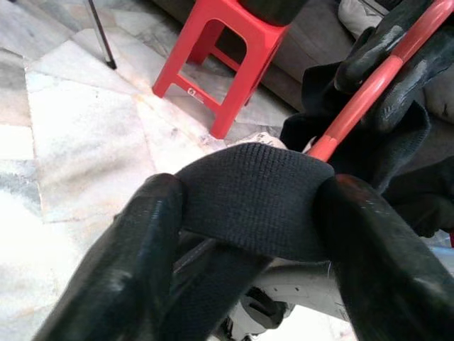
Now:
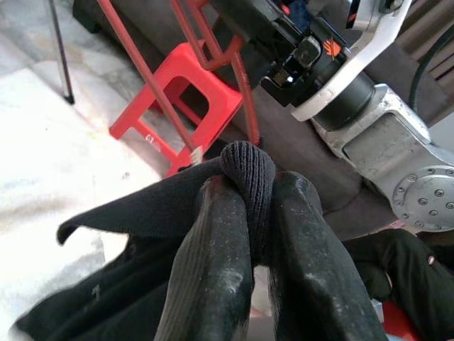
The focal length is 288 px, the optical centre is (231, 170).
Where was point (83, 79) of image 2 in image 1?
[120, 42]
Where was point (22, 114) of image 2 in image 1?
[73, 86]
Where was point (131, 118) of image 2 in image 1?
[171, 75]
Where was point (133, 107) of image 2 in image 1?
[171, 63]
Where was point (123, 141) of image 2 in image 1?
[167, 99]
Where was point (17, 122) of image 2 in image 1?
[71, 93]
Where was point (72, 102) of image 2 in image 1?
[114, 67]
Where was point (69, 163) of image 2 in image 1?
[122, 125]
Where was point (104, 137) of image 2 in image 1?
[149, 97]
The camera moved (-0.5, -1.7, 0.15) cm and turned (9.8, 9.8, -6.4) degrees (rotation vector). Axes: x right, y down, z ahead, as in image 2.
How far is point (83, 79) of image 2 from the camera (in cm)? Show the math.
In image 1: (120, 42)
Lens distortion: small
Without the rotation = (120, 42) rotated by (-9.8, -9.8, 6.4) degrees = (81, 76)
Disparity in y = 76 - 79 = -3 px, too small to triangulate
Depth by eye ~ 116.6 cm
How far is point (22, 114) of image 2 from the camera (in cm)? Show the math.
In image 1: (73, 86)
Lens distortion: small
Without the rotation = (73, 86) rotated by (-9.8, -9.8, 6.4) degrees = (19, 110)
Disparity in y = 110 - 114 = -4 px, too small to triangulate
Depth by eye ~ 90.6 cm
